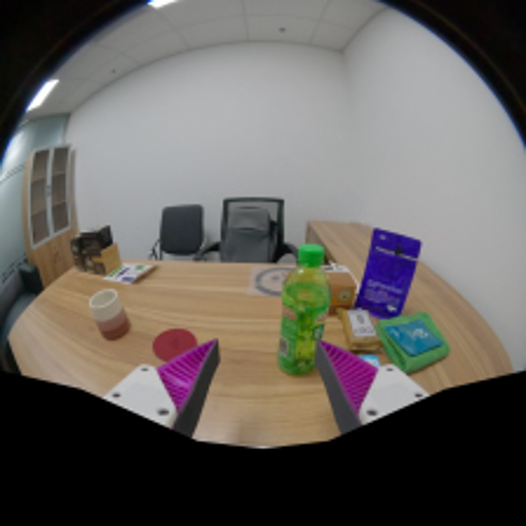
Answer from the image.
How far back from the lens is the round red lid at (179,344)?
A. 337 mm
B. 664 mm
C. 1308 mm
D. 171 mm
A.
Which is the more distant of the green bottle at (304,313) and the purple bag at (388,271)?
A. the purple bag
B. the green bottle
A.
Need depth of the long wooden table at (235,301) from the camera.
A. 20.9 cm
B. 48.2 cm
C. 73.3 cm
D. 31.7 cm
B.
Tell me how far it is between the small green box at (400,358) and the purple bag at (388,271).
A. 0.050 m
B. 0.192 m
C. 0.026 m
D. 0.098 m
B.
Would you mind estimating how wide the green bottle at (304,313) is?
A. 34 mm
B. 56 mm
B.
